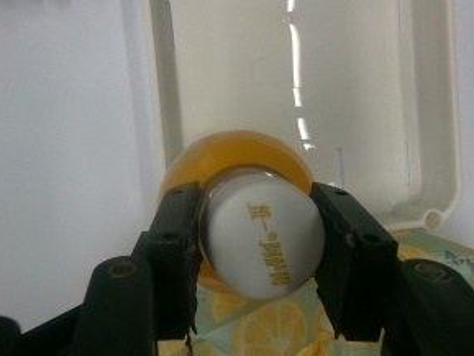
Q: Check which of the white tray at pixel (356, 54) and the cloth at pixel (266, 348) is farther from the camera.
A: The white tray
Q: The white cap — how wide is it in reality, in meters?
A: Around 0.03 m
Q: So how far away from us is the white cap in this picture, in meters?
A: Around 0.09 m
